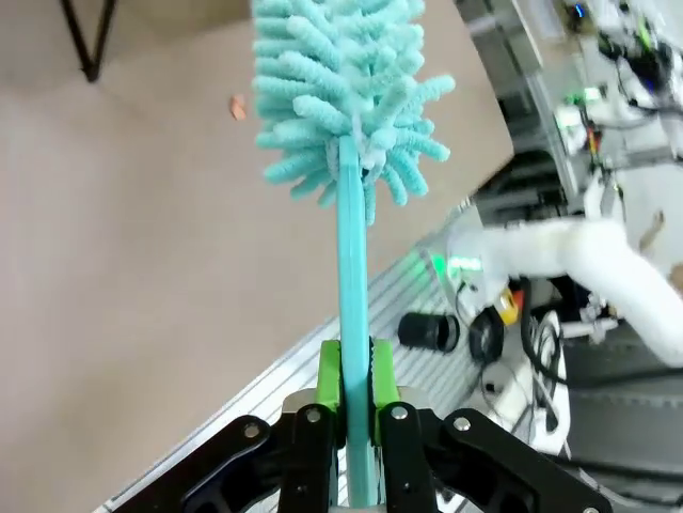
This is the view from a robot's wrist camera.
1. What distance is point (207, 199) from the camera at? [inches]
Maybe 15.7 in.
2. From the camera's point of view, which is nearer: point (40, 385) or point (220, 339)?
That would be point (40, 385).
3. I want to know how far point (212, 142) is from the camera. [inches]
About 15.8 in.
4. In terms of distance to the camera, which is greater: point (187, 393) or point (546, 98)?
Point (546, 98), by depth.
